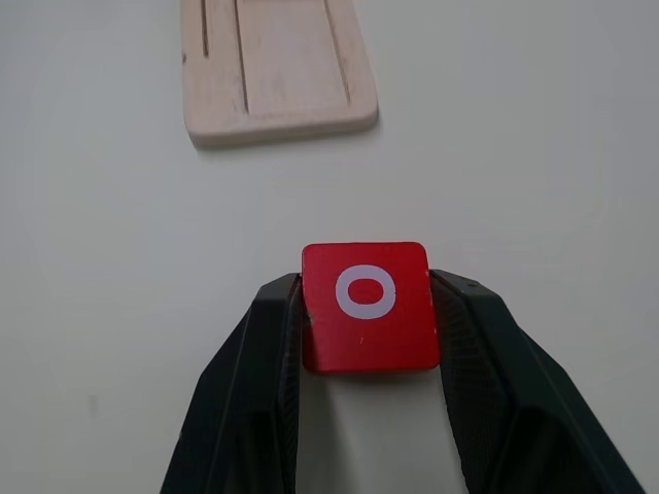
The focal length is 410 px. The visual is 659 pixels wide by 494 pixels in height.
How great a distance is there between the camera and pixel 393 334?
8.8 cm

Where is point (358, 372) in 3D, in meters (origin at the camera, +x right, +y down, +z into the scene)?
(0.007, 0.027, 0.085)

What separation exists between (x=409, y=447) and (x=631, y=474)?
49 mm

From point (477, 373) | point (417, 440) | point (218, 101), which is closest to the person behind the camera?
point (477, 373)

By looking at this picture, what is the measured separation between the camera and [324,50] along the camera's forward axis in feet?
0.46

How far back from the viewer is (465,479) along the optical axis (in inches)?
3.02

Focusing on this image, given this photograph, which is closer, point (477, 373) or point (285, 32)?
point (477, 373)

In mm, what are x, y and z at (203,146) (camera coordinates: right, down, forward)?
(-38, -31, 128)

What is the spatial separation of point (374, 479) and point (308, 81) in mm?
117

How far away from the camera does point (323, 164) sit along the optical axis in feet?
0.42

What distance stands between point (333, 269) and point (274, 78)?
0.07m

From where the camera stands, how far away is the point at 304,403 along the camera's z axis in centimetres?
9.9

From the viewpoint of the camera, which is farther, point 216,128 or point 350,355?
point 216,128

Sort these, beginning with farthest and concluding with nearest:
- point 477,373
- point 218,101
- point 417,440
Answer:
point 218,101
point 417,440
point 477,373

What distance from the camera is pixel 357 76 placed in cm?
13.6

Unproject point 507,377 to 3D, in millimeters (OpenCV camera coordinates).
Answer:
(28, 20, 62)

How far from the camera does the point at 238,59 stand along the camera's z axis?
13.7 cm

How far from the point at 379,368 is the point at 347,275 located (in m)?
0.02

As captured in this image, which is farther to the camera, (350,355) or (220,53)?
(220,53)

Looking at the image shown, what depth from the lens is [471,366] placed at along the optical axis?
0.236 feet

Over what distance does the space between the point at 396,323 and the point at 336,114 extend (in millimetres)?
72

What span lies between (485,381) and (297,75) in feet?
0.36

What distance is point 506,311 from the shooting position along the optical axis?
0.07 meters
